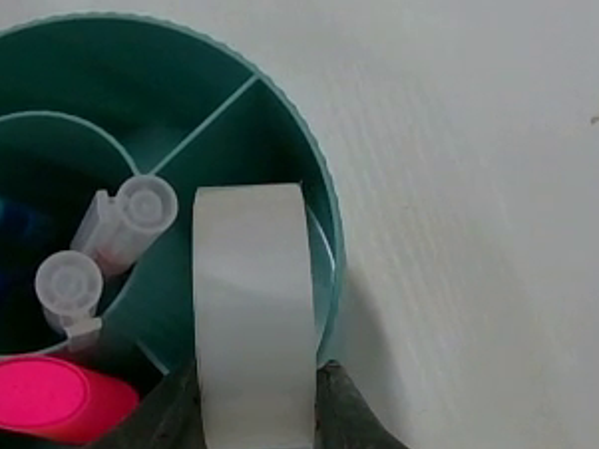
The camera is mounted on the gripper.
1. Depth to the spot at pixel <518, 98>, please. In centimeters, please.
30.9 cm
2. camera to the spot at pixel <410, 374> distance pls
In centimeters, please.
27.8 cm
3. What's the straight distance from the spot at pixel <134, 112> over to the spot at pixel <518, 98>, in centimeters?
14.9 cm
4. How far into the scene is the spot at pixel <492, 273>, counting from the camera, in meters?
0.287 m
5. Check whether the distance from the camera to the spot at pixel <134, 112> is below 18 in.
yes
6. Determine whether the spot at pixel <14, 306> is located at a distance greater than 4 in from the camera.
yes
